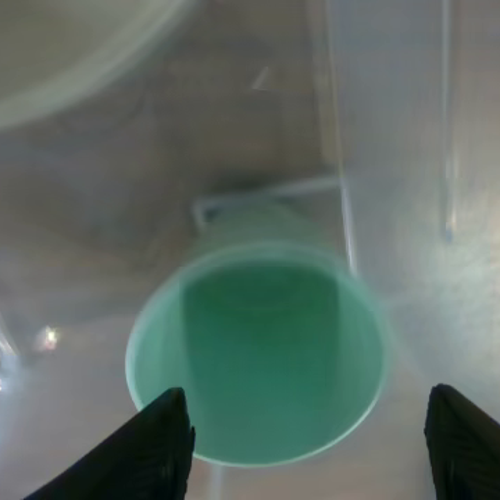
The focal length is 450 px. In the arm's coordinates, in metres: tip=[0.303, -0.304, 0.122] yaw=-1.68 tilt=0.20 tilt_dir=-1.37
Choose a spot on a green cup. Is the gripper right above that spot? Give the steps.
Green cup: pixel (261, 271)
Where the gripper would land: (261, 218)
Offset right in the image ~ -0.001 m
Offset up in the image ~ -0.023 m
Image right, in the arm's axes = (cos(yaw), sin(yaw)) = (cos(-1.68), sin(-1.68)) = (-0.109, -0.994)
Image up, in the arm's axes = (-sin(yaw), cos(yaw)) = (0.994, -0.109)
Move = offset right * image right + offset up * image up = -0.001 * (-0.109, -0.994) + (-0.023) * (0.994, -0.109) = (-0.023, 0.004) m
Goal = tip + move = (0.303, -0.304) + (-0.023, 0.004) = (0.280, -0.300) m
Length of the move = sqrt((-0.023)**2 + 0.004**2) = 0.023 m
Lined up (within 0.02 m)? 0.023 >= 0.02, so no
